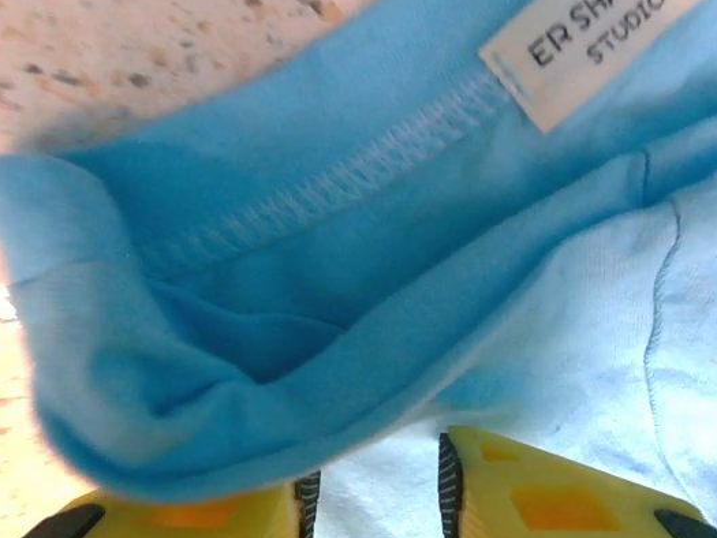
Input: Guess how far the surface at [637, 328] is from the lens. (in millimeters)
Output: Around 104 mm.
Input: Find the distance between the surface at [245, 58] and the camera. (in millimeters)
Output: Roughly 73 mm.
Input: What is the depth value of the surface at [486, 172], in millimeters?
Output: 85 mm from the camera.
